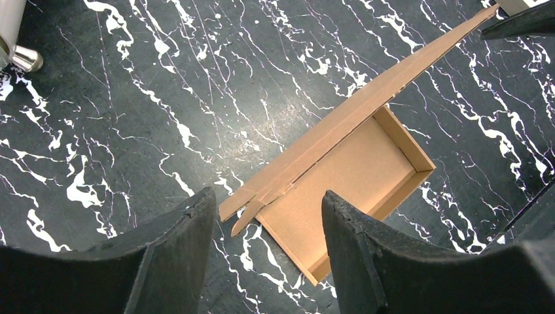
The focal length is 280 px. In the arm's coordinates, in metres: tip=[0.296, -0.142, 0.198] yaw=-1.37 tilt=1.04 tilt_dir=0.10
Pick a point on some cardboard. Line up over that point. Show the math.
Cardboard: at (357, 157)
Going straight down, the gripper lands at: (244, 198)
Error right in the picture ≈ 0.140 m
Error up in the picture ≈ 0.052 m
Picture right, in the arm's axes = (cos(yaw), sin(yaw)) = (cos(-1.37), sin(-1.37)) = (0.199, -0.980)
Picture up, in the arm's axes = (-sin(yaw), cos(yaw)) = (0.980, 0.199)
Move = error right * picture right + error up * picture up = 0.140 * (0.199, -0.980) + 0.052 * (0.980, 0.199) = (0.079, -0.127) m
New position = tip + move = (0.296, -0.142) + (0.079, -0.127) = (0.375, -0.269) m
Distance to move = sqrt(0.079^2 + (-0.127)^2) = 0.150 m
Already lined up (within 0.02 m)? 0.150 >= 0.02, so no
